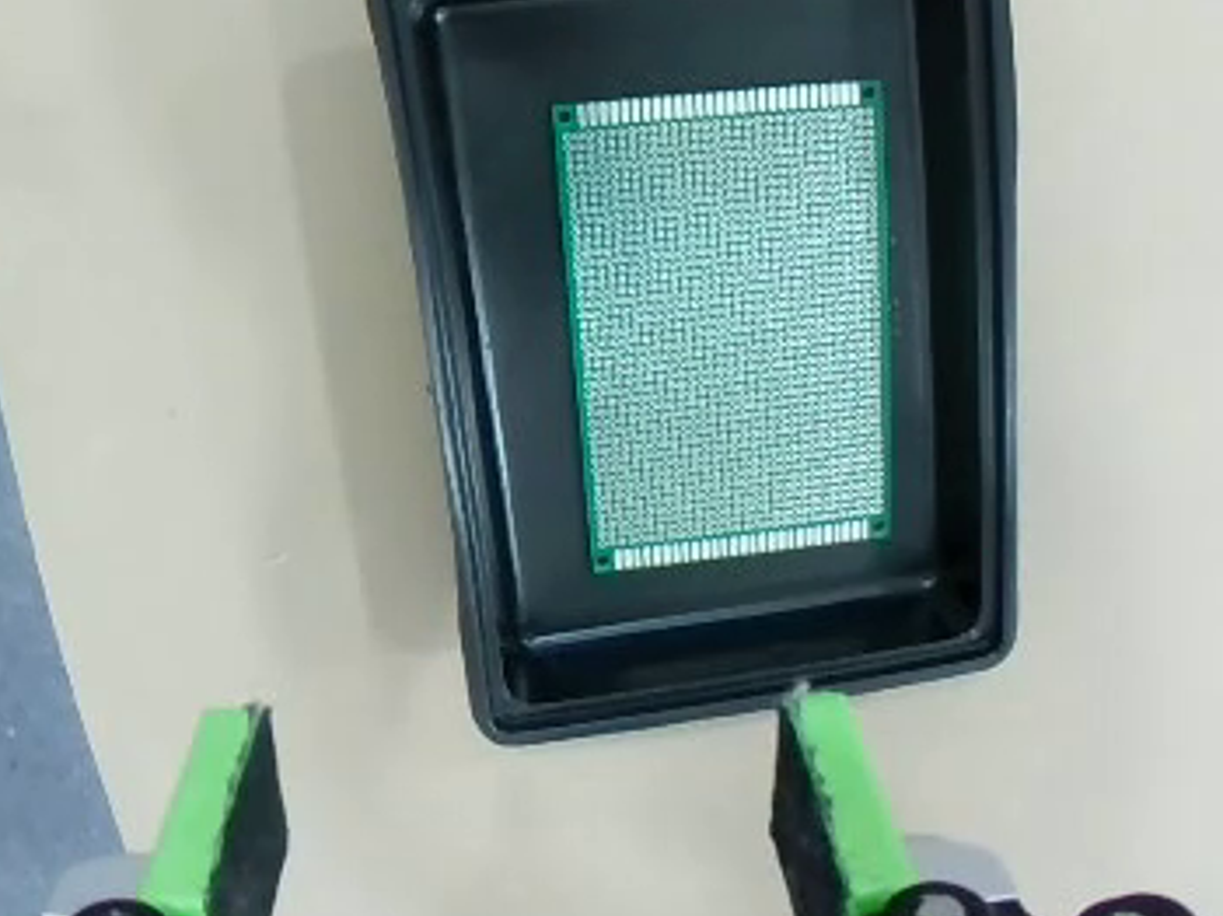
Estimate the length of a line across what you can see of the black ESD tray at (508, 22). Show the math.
Real size ≈ 13.3 cm
Opposite edges: (426, 348), (1010, 262)
Size in pixels = √((1010 - 426)² + (348 - 262)²) = 590 px
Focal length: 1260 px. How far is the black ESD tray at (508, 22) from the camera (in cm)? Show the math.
Distance = focal length × real size / size in pixels = 1260 × 13.3 / 590 = 28.4 cm
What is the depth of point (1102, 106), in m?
0.294
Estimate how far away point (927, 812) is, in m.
0.354
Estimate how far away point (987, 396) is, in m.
0.283
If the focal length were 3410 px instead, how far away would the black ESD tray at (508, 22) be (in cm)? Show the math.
Distance = focal length × real size / size in pixels = 3410 × 13.3 / 590 = 76.9 cm
